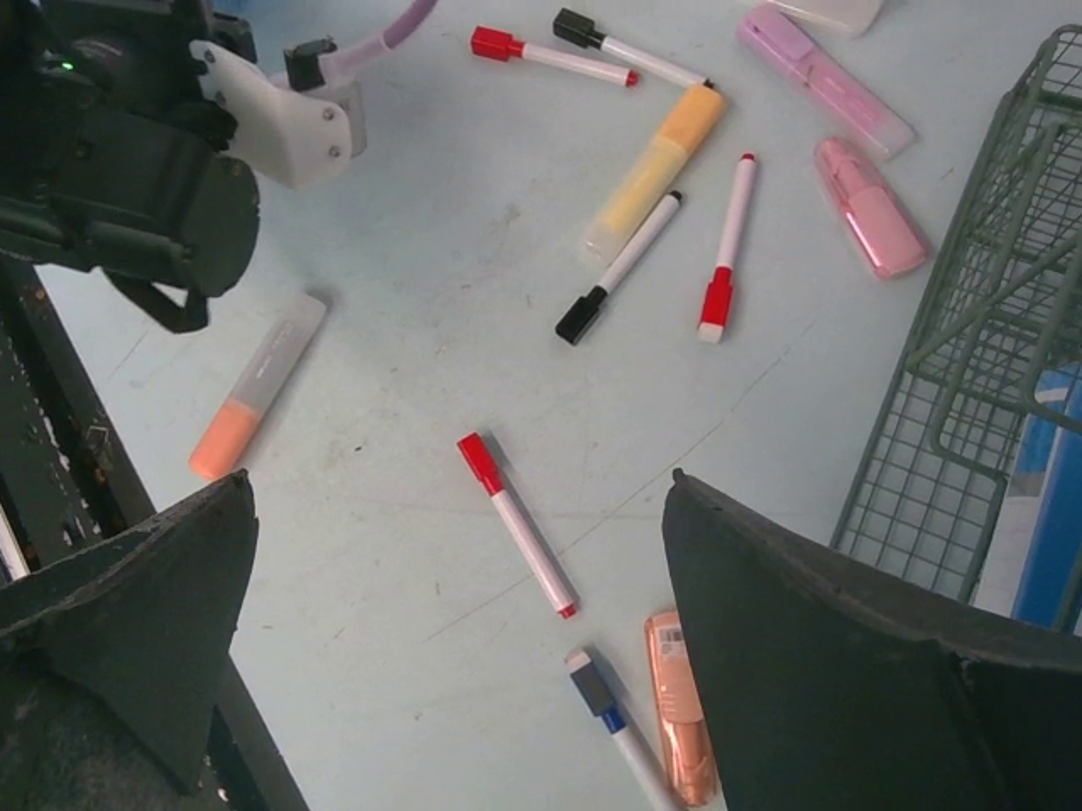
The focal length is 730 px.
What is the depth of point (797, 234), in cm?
39.4
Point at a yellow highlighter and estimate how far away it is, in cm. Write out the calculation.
Location: (695, 114)
Edges: (595, 256), (712, 90)
Size in pixels = √((712 − 595)² + (256 − 90)²) = 203 px
Real size ≈ 11.4 cm
Depth = focal length × real size / size in pixels = 730 × 11.4 / 203 = 41.0 cm
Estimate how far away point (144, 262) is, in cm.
27.8
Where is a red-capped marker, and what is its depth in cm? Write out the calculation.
Location: (472, 446)
Edges: (466, 437), (573, 615)
Size in pixels = √((573 − 466)² + (615 − 437)²) = 208 px
Real size ≈ 10.4 cm
Depth = focal length × real size / size in pixels = 730 × 10.4 / 208 = 36.5 cm
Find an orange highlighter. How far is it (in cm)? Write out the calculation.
Location: (224, 443)
Edges: (203, 476), (310, 298)
Size in pixels = √((310 − 203)² + (476 − 298)²) = 208 px
Real size ≈ 11.7 cm
Depth = focal length × real size / size in pixels = 730 × 11.7 / 208 = 41.1 cm
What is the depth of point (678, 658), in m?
0.340
